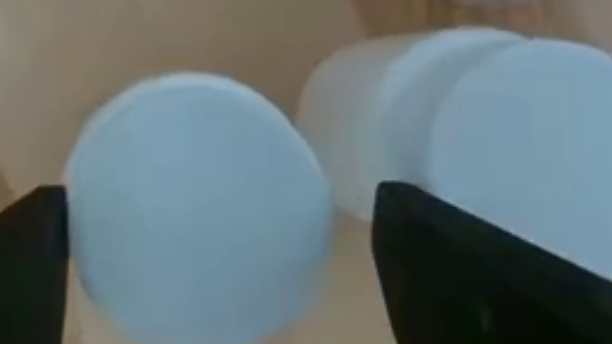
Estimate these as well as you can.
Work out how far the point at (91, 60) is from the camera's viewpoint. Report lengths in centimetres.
16.2 cm from the camera.
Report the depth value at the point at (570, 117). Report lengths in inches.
That's 4.3 in.
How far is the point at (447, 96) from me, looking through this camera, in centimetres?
It's roughly 10.7 cm from the lens.
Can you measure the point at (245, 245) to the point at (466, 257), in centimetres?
roughly 3.1 cm
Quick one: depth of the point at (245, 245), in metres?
That's 0.105 m.
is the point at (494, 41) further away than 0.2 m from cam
No.
